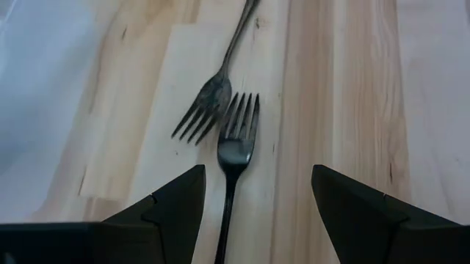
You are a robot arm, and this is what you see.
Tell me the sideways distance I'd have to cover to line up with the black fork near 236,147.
left by 11mm
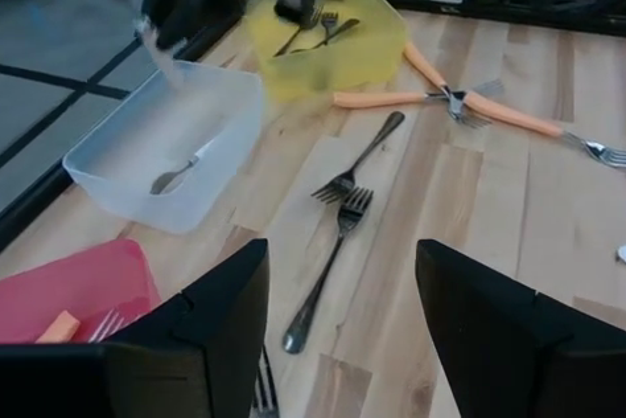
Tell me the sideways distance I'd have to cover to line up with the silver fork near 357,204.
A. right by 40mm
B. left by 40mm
A.
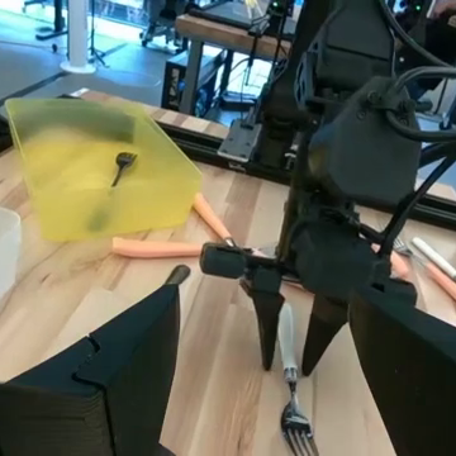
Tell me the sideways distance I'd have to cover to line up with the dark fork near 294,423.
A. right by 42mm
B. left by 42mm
A.
